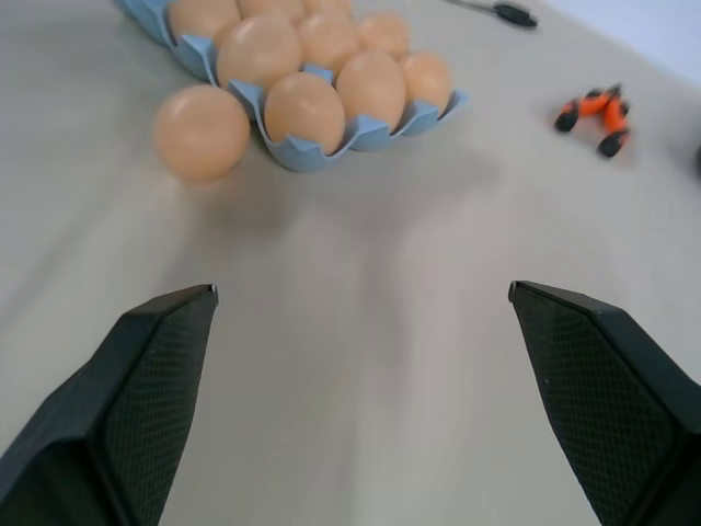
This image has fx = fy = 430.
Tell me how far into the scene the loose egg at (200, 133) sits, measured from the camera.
approximately 18.9 cm
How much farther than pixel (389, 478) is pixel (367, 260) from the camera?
approximately 6.5 cm
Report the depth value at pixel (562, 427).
approximately 8.0 cm
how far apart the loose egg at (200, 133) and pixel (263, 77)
approximately 6.2 cm
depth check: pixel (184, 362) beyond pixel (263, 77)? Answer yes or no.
no
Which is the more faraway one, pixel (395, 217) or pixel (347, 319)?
pixel (395, 217)
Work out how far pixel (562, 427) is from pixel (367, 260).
approximately 14.3 cm
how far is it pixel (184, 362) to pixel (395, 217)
approximately 17.7 cm
